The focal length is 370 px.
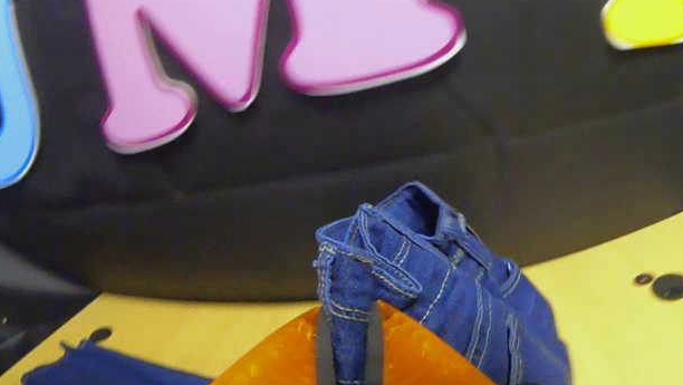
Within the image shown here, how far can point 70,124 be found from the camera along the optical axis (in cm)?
29.8

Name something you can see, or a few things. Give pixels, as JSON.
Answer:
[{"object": "waist", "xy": [395, 260]}]

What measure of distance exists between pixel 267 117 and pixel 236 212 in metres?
0.119

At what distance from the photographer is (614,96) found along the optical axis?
0.244m

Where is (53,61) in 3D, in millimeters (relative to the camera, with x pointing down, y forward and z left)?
(-138, 256, 302)

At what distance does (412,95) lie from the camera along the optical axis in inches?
10.18

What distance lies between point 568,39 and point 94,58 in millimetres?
419

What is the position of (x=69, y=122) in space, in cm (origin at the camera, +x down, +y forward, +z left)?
(-7.3, 29.6, 29.3)

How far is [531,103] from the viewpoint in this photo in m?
0.255

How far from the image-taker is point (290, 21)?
0.753 ft

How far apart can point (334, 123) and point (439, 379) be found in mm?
231

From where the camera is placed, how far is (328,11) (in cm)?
22.3

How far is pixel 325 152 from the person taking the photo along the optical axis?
293mm

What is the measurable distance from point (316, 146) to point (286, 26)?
11.2cm

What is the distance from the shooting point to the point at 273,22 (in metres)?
0.231
